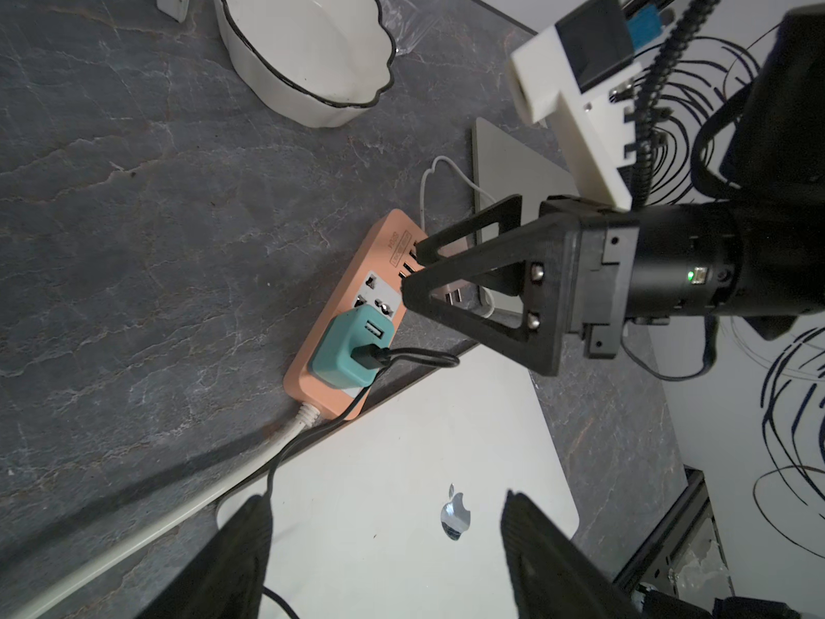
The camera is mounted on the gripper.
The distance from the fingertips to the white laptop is 17.3cm.
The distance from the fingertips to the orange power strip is 19.1cm.
